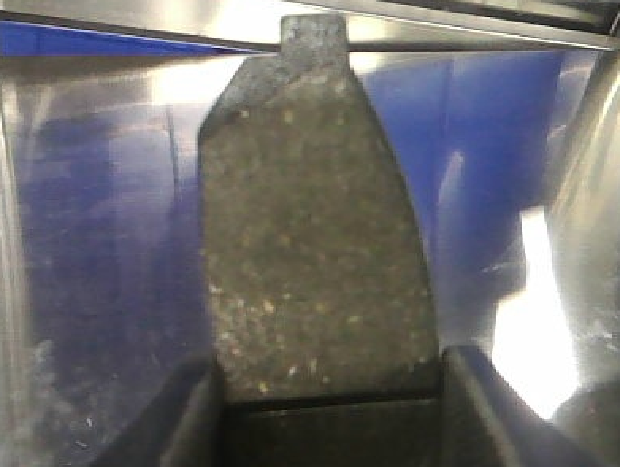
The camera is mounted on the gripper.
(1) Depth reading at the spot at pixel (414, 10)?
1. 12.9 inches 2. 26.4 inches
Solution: 2. 26.4 inches
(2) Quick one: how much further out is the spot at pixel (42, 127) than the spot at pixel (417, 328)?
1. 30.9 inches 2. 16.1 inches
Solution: 2. 16.1 inches
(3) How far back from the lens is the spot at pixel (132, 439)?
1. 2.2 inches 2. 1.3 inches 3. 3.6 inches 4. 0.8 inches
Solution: 3. 3.6 inches
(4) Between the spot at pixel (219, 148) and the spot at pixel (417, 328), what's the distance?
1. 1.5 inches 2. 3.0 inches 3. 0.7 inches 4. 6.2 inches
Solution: 1. 1.5 inches
